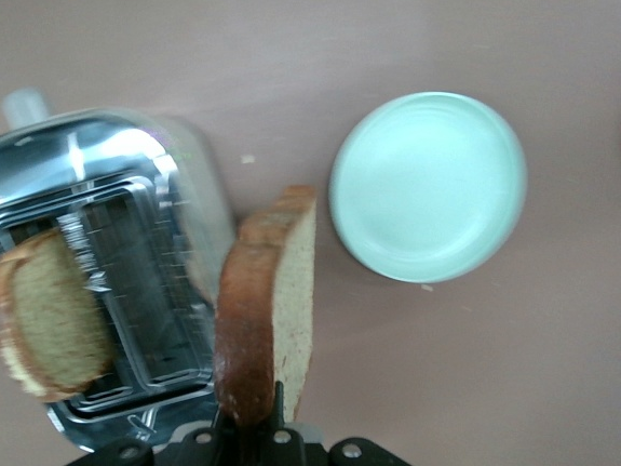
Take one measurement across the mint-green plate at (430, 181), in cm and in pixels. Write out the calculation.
Actual size ≈ 20.0 cm
Opposite edges: (427, 93), (427, 282)
Size in pixels = 282 − 93 = 189 px
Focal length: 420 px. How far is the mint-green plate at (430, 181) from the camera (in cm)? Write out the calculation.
Distance = focal length × actual size / size in pixels = 420 × 20.0 / 189 = 44.4 cm
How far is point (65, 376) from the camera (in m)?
0.266
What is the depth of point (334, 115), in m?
0.434
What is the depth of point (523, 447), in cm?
55.4
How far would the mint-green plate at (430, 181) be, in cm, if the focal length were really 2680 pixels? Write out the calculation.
Distance = focal length × actual size / size in pixels = 2680 × 20.0 / 189 = 283.6 cm
